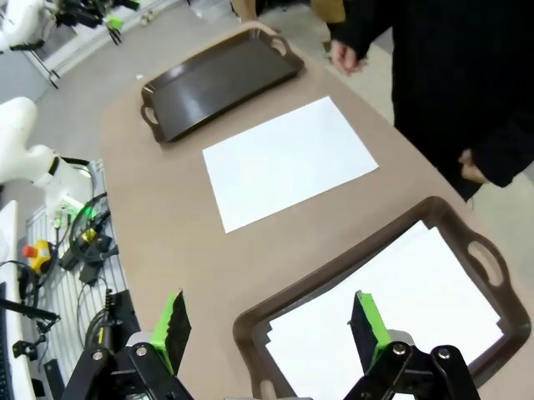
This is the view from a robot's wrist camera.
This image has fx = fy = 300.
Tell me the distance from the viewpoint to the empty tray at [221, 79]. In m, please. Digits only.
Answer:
0.724
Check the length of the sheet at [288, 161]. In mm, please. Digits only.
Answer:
296
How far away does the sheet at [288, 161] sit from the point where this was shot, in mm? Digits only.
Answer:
561
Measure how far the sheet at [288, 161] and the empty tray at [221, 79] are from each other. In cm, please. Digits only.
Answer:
33.3
